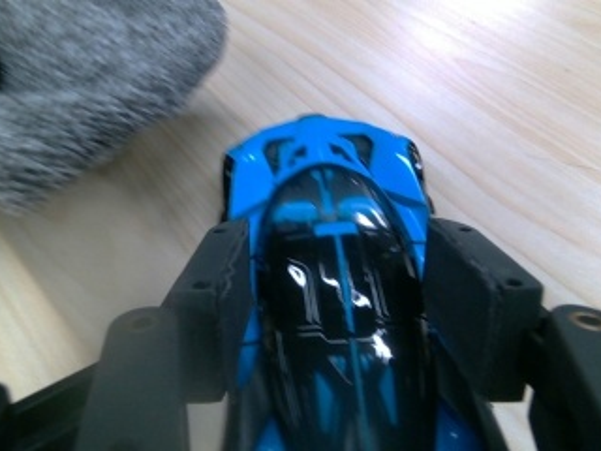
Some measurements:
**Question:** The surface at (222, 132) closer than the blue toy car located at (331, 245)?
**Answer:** No

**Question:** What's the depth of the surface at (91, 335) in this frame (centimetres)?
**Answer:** 13.1

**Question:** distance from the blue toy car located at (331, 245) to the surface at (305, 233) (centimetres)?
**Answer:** 0.9

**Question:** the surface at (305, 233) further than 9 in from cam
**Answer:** No

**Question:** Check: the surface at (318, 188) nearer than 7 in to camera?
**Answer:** Yes

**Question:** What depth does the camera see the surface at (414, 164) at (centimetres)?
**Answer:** 13.4

